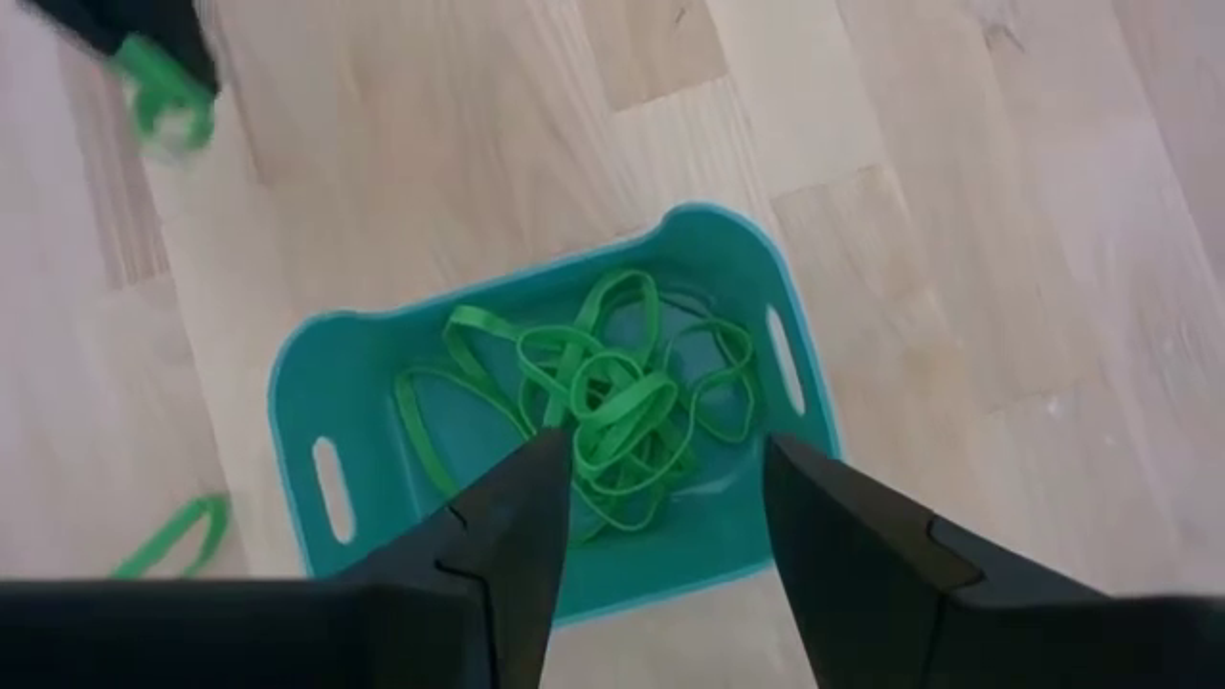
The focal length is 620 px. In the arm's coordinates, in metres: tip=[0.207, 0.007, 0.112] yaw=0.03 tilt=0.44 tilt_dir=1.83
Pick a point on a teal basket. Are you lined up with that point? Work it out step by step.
Teal basket: at (709, 255)
Spot straight below the gripper: (682, 423)
Gap right in the image: about 0.010 m
Gap up in the image: about 0.055 m
Image right, in the arm's axes = (cos(yaw), sin(yaw)) = (cos(0.03), sin(0.03)) = (1.000, 0.030)
Image up, in the arm's axes = (-sin(yaw), cos(yaw)) = (-0.030, 1.000)
Move = gap right * image right + gap up * image up = 0.010 * (1.000, 0.030) + 0.055 * (-0.030, 1.000) = (0.008, 0.055) m
New position = tip + move = (0.207, 0.007) + (0.008, 0.055) = (0.215, 0.062) m
Distance to move = sqrt(0.008^2 + 0.055^2) = 0.056 m
Lined up (within 0.02 m)? 0.056 >= 0.02, so no
